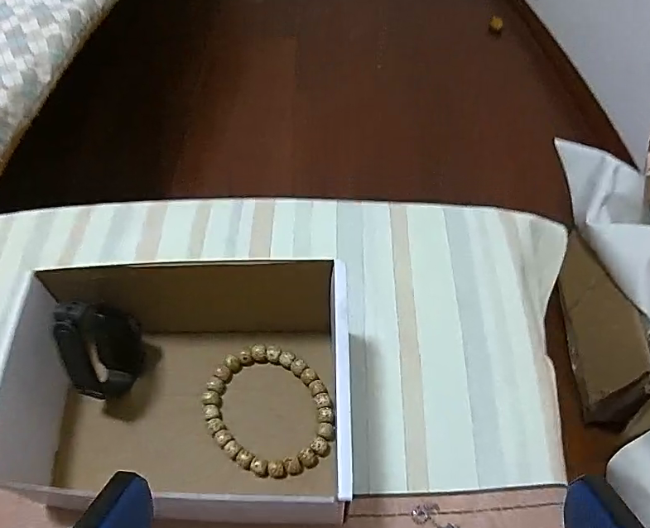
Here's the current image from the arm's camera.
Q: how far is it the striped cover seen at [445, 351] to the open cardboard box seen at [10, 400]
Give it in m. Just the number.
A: 0.249
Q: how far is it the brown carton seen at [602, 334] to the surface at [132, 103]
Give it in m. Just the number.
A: 1.176
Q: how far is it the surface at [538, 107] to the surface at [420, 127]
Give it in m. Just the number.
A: 0.353
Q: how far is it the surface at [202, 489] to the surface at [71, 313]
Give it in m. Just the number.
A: 0.116
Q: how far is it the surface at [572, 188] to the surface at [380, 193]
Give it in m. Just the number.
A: 0.375
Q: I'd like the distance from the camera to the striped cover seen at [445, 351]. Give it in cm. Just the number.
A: 29.9
